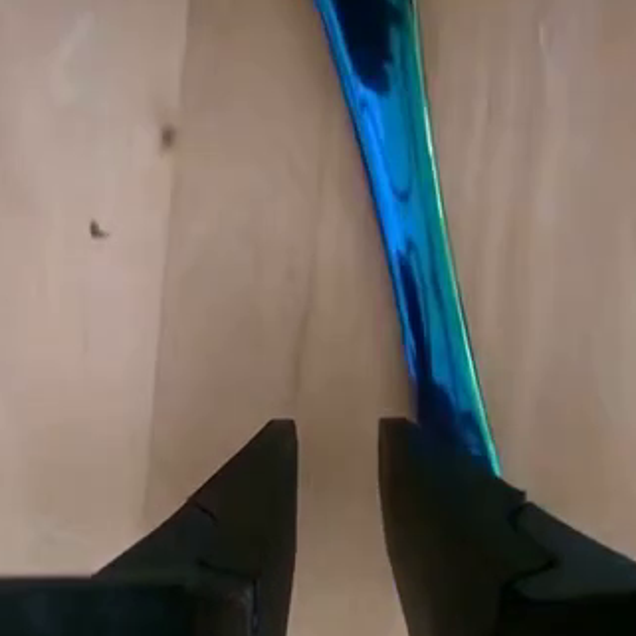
Query: To get the tool pointing straight at the blue-teal utensil handle at (389,102), which way do I go and by how much (metres)?
Result: 0.009 to the right, then 0.057 up
Query: The blue-teal utensil handle at (389,102): still ahead of the fingertips after they advance 0.02 metres in the direction they face? Return a boolean.
Result: True
